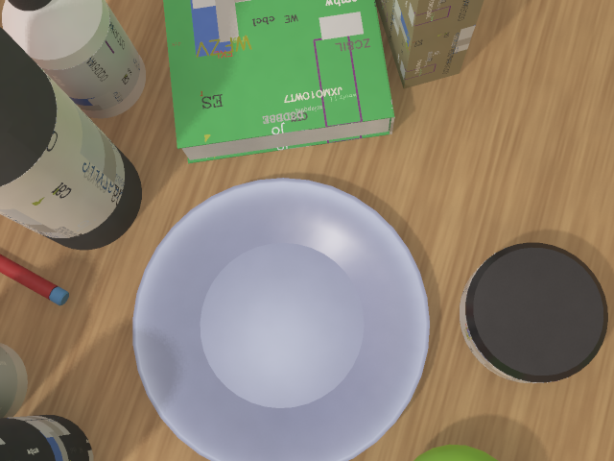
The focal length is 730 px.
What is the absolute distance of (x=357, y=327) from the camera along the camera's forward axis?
0.474 meters

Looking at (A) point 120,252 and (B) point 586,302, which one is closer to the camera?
(B) point 586,302

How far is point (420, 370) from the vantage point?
451mm

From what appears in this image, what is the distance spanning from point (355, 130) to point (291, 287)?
11.4cm

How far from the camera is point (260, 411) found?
0.465m

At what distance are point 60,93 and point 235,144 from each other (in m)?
0.139

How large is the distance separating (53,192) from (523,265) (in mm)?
276

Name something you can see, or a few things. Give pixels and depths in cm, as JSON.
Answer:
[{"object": "plate", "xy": [281, 325], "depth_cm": 47.7}, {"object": "can", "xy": [533, 313], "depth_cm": 43.8}]

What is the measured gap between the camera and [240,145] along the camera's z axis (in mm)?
493

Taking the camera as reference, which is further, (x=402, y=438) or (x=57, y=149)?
(x=402, y=438)

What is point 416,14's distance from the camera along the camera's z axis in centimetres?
41.0

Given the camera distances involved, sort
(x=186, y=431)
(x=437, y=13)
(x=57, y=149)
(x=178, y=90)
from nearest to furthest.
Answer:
(x=57, y=149)
(x=437, y=13)
(x=186, y=431)
(x=178, y=90)

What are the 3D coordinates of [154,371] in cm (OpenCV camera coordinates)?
(-9.6, 8.9, 46.3)

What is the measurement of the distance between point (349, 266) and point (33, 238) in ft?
0.719

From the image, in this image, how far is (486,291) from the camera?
17.44 inches

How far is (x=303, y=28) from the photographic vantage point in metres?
0.490

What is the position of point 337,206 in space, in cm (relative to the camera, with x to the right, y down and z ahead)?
(2.0, -1.6, 48.0)

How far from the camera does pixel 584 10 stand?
516 millimetres
